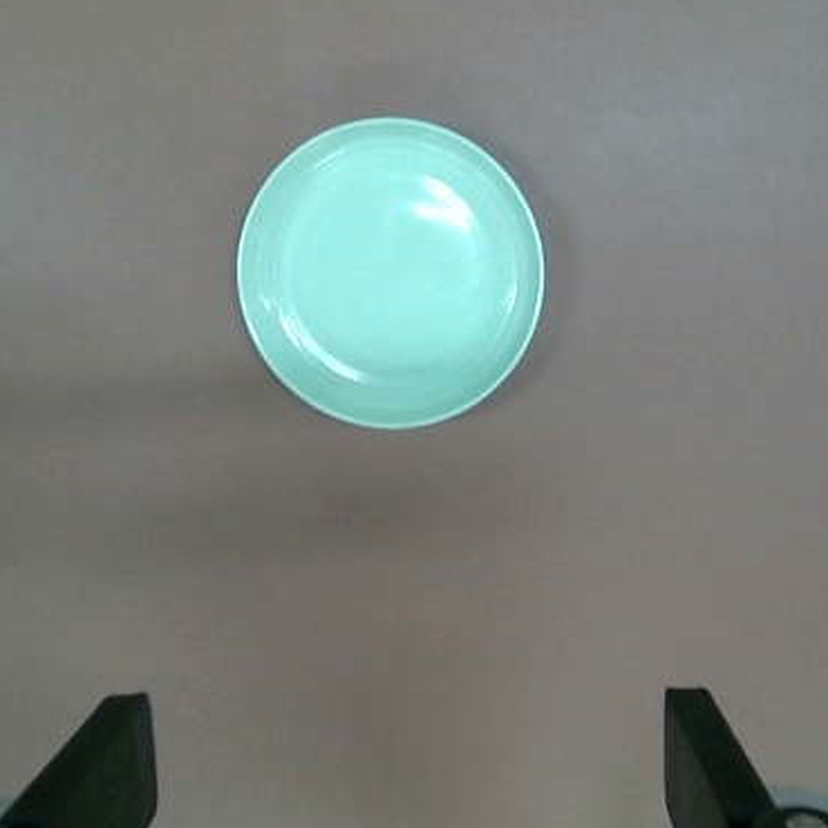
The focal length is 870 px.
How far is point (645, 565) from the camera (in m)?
0.612
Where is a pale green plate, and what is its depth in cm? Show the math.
Pixel: (388, 253)
Opposite edges: (390, 119), (390, 426)
Size in the image = 426 - 119 = 307 px
Physical size ~ 19.8 cm
Distance = focal length * physical size / size in the image = 870 * 19.8 / 307 = 56.1 cm
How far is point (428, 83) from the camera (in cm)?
56.0
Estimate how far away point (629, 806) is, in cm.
64.7
